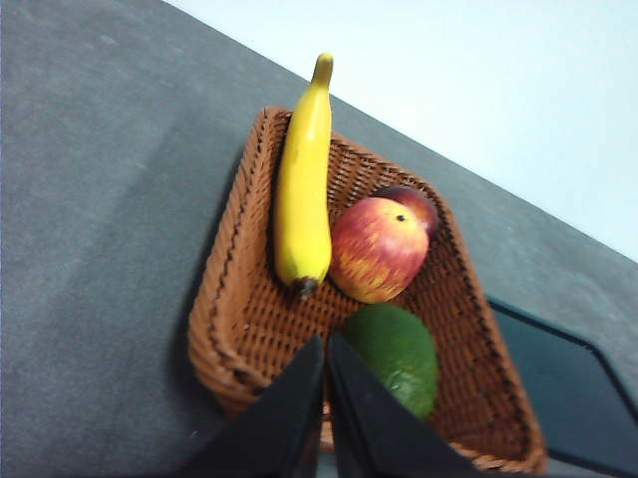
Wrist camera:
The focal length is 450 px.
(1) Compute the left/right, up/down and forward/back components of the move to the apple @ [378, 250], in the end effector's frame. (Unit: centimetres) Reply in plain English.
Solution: In the gripper frame, the offset from the fingertips to the apple @ [378, 250] is 3.3 centimetres to the right, 4.1 centimetres down and 17.3 centimetres forward.
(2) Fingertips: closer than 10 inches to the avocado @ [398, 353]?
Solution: Yes
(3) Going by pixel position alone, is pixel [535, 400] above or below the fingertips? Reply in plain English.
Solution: Pixel [535, 400] appears below the fingertips in the image.
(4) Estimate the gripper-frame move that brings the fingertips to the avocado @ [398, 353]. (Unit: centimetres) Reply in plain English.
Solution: The hand-frame displacement from the fingertips to the avocado @ [398, 353] is 3.6 centimetres to the right, 6.6 centimetres down and 9.4 centimetres forward.
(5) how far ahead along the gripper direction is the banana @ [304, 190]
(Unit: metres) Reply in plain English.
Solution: Ignoring sideways offset, the banana @ [304, 190] is ahead of the fingertips along the approach axis by 0.209 metres.
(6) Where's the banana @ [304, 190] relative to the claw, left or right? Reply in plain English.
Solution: Measured against the claw, the banana @ [304, 190] lies left.
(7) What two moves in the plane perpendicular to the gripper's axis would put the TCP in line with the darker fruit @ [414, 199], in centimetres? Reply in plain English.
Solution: To center the darker fruit @ [414, 199] on the tool axis, the gripper moves 7.0 centimetres to the right and 2.6 centimetres down.
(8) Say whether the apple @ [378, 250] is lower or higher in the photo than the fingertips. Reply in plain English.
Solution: The apple @ [378, 250] is higher in the photo.
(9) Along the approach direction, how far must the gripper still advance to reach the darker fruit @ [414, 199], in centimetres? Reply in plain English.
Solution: Ignoring sideways offset, the darker fruit @ [414, 199] is ahead of the fingertips along the approach axis by 24.8 centimetres.
